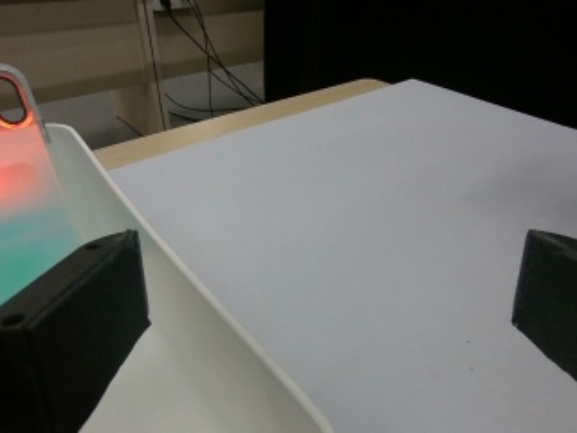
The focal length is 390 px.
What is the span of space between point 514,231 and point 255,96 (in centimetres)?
188.9

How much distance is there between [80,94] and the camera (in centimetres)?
139.0

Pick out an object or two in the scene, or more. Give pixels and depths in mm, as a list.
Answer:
- bin (215, 325): 150 mm

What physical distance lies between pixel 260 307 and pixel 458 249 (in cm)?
17.3

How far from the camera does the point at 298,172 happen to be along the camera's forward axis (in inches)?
16.14

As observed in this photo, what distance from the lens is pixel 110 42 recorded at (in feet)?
4.51

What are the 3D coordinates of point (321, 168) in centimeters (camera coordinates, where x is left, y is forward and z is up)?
(-3.6, 41.9, 5.1)

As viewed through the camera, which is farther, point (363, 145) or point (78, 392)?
point (363, 145)

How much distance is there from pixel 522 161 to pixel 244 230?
1.140 feet

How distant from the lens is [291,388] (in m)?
0.12

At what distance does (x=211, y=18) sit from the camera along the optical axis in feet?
5.18

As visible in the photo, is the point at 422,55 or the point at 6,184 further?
the point at 422,55

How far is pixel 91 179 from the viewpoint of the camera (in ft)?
0.77

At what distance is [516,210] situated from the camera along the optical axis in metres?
0.37

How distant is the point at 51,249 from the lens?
0.28m

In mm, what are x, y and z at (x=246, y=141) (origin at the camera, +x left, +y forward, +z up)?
(49, 459, 88)

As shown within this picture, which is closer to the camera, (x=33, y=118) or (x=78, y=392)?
(x=78, y=392)

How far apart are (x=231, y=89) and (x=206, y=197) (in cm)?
187.1
